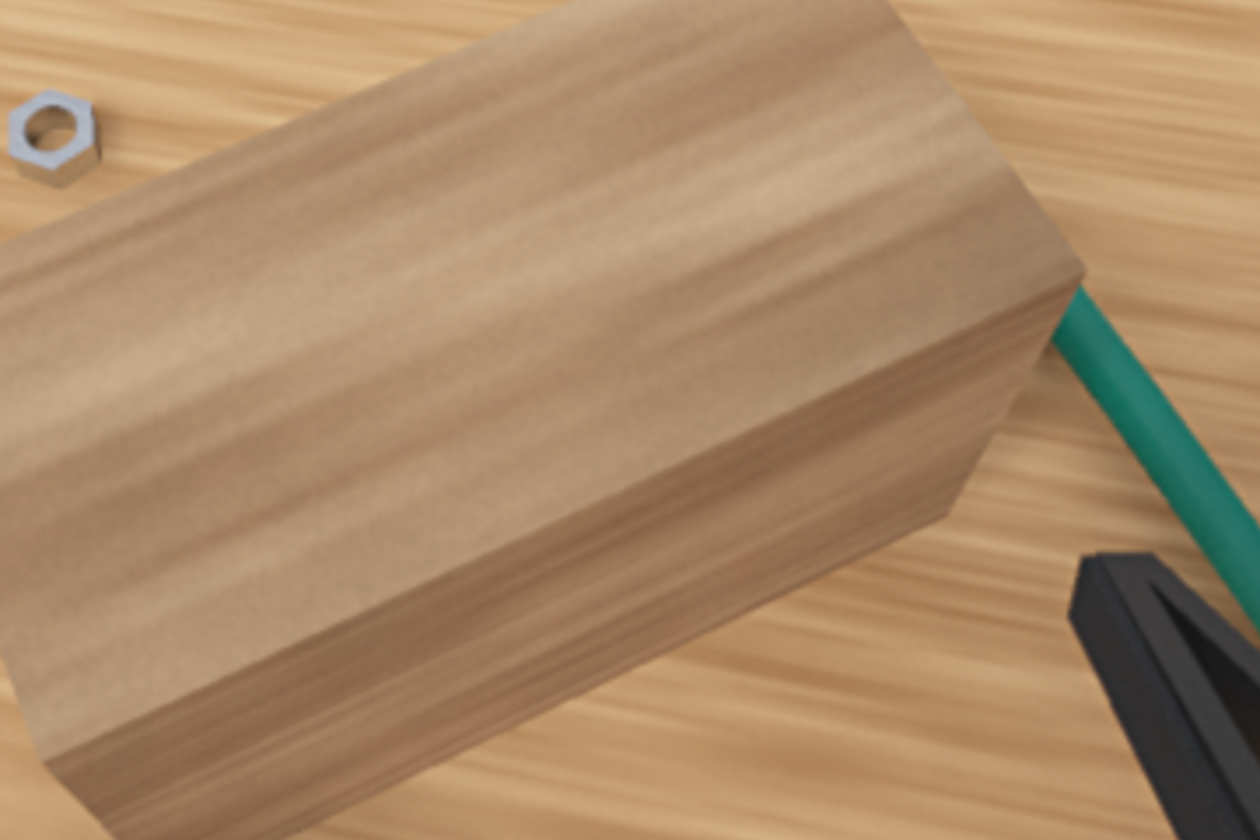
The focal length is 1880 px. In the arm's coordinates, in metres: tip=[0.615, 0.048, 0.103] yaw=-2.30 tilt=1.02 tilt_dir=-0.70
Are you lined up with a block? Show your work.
Block: pixel (474, 390)
Going straight down, the gripper lands at: (426, 829)
Gap right in the image ≈ 0.007 m
Gap up in the image ≈ 0.021 m
Image right, in the arm's axes = (cos(yaw), sin(yaw)) = (cos(-2.30), sin(-2.30)) = (-0.666, -0.746)
Image up, in the arm's axes = (-sin(yaw), cos(yaw)) = (0.746, -0.666)
Move = gap right × image right + gap up × image up = 0.007 × (-0.666, -0.746) + 0.021 × (0.746, -0.666) = (0.011, -0.019) m
New position = tip + move = (0.615, 0.048) + (0.011, -0.019) = (0.626, 0.029) m
Length of the move = √(0.011² + (-0.019)²) = 0.022 m
Lined up (within 0.02 m)? 0.022 ≥ 0.02, so no
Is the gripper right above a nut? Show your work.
Nut: pixel (40, 124)
Going straight down, the gripper lands at: (426, 829)
Gap right in the image ≈ -0.042 m
Gap up in the image ≈ 0.080 m
Image right, in the arm's axes = (cos(yaw), sin(yaw)) = (cos(-2.30), sin(-2.30)) = (-0.666, -0.746)
Image up, in the arm's axes = (-sin(yaw), cos(yaw)) = (0.746, -0.666)
Move = gap right × image right + gap up × image up = -0.042 × (-0.666, -0.746) + 0.080 × (0.746, -0.666) = (0.088, -0.022) m
New position = tip + move = (0.615, 0.048) + (0.088, -0.022) = (0.703, 0.026) m
Length of the move = √(0.088² + (-0.022)²) = 0.091 m
Lined up (within 0.02 m)? 0.091 ≥ 0.02, so no
